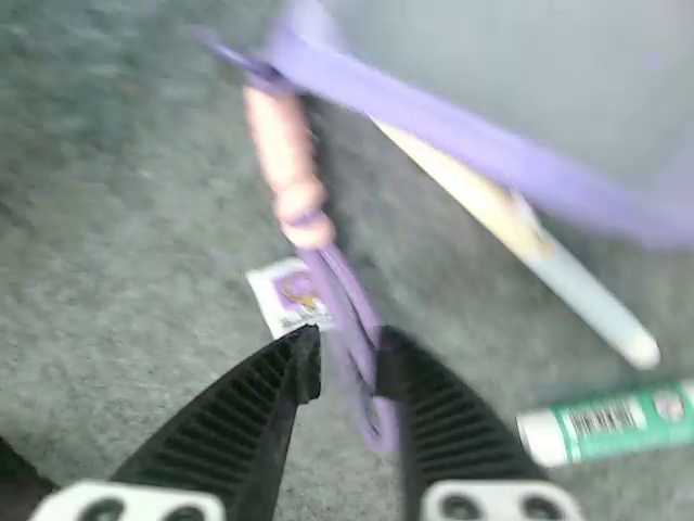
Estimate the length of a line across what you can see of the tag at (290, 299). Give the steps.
Actual size ≈ 2.2 cm
Edge pixels: (261, 312), (314, 289)
Size in the image = √((314 − 261)² + (312 − 289)²) = 58 px
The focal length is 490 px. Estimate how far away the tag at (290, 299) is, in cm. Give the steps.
Distance from the camera = focal length × actual size ÷ size in the image = 490 × 2.2 ÷ 58 = 18.6 cm
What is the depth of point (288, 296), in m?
0.175
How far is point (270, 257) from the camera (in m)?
0.170
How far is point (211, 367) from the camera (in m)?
0.187
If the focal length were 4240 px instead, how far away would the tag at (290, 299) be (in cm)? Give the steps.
Distance from the camera = focal length × actual size ÷ size in the image = 4240 × 2.2 ÷ 58 = 160.8 cm
